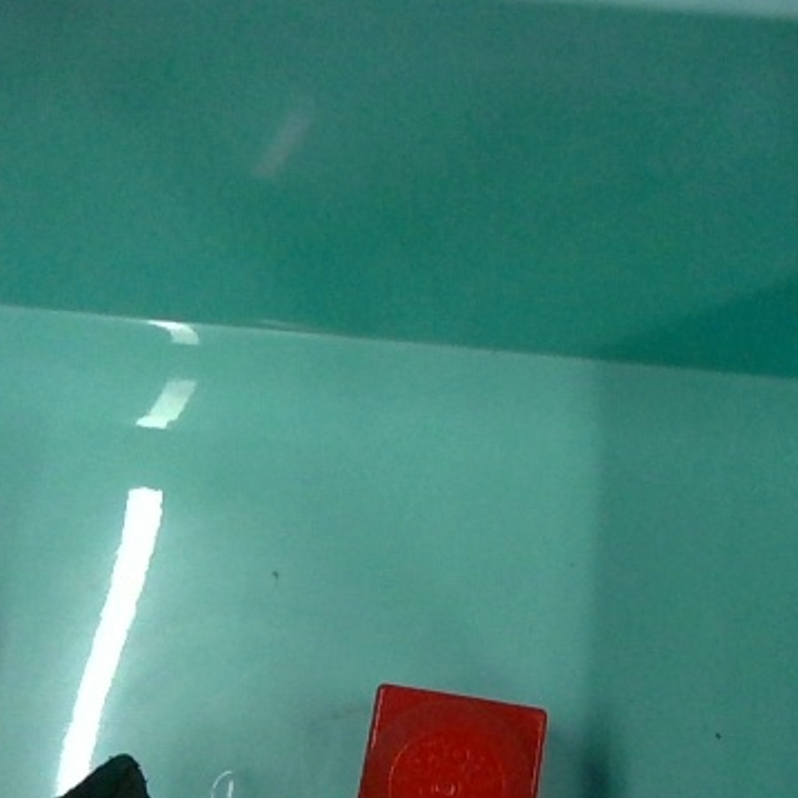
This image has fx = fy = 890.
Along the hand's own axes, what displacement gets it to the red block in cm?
That's 0.8 centimeters left, 3.4 centimeters down and 2.3 centimeters forward.
